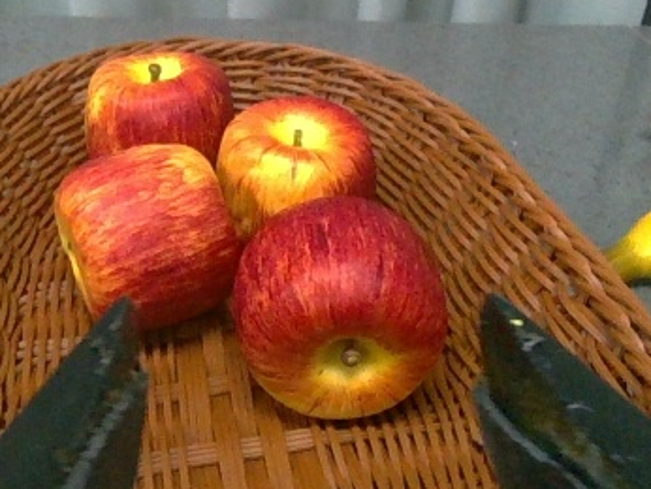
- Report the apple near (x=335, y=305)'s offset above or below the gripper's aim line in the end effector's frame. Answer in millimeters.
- 81 mm down
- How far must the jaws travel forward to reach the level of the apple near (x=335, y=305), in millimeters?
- About 90 mm
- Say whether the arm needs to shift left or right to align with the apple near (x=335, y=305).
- Right
